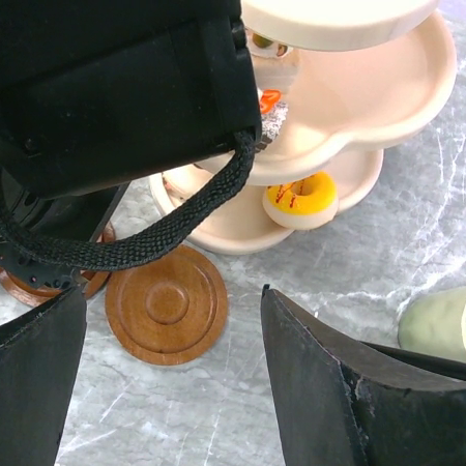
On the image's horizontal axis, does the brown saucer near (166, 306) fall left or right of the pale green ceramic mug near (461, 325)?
left
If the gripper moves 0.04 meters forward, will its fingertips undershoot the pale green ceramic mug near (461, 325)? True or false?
true
